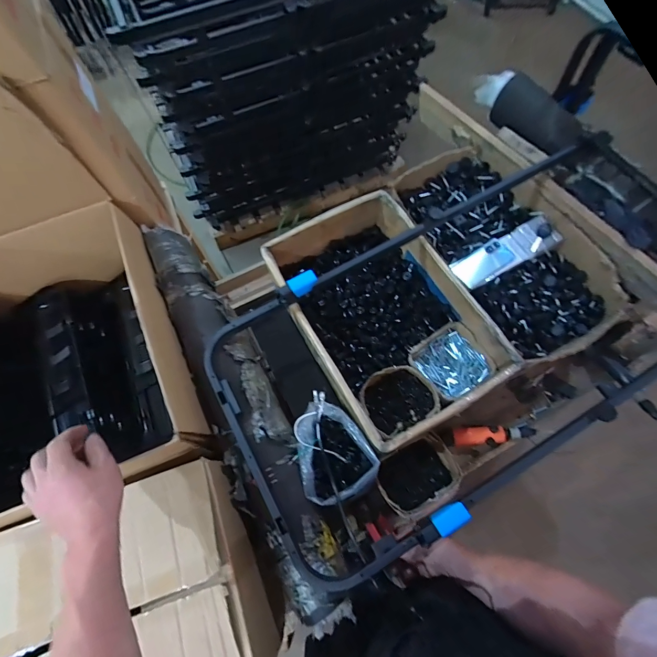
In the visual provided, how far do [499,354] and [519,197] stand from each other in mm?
495

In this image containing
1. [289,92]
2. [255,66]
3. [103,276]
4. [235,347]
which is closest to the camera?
[235,347]

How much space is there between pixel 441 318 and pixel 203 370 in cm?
54.8

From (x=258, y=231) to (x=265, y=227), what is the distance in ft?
0.130

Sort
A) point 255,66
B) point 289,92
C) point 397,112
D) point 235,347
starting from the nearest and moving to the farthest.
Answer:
point 235,347 → point 255,66 → point 289,92 → point 397,112

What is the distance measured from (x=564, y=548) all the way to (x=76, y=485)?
173.3cm

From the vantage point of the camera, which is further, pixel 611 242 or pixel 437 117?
pixel 437 117

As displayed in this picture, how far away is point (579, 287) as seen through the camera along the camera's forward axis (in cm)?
84.2

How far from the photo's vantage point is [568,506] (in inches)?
52.62

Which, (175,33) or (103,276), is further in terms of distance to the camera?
(175,33)

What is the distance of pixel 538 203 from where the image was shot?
89.9 cm

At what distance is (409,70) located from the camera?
1.485m

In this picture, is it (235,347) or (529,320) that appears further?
(529,320)

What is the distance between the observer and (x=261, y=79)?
1.235 meters

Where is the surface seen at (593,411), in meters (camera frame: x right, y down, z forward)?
(0.447, 0.140, 0.583)

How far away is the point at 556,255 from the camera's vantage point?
889mm

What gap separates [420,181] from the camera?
3.268ft

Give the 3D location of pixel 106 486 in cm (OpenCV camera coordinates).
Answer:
(-27.5, 19.7, 42.9)

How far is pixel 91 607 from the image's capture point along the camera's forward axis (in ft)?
1.156

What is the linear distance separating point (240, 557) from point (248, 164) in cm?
164.2

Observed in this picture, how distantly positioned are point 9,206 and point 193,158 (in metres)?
0.747

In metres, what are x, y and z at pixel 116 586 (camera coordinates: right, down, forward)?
(-0.235, 0.287, 0.384)

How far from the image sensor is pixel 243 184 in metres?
1.747
